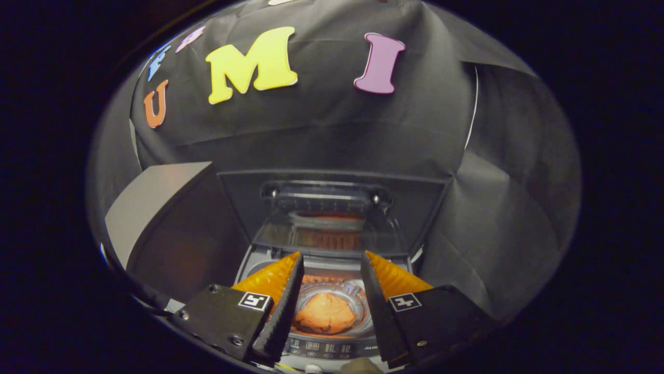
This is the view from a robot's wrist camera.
Prompt: Let me know the depth of the small grey top-loading washing machine at column 249, row 270.
Response: ~29.4cm

Prompt: Which one is less deep in the scene, pixel column 465, row 148 or pixel column 409, row 174?
Response: pixel column 465, row 148

Prompt: What's the distance from my viewpoint to pixel column 475, row 155?
Response: ~39.3cm

Prompt: Report the point-to-point distance between pixel column 293, row 157 and the small grey top-loading washing machine at column 249, row 270.
Response: ~47.9cm

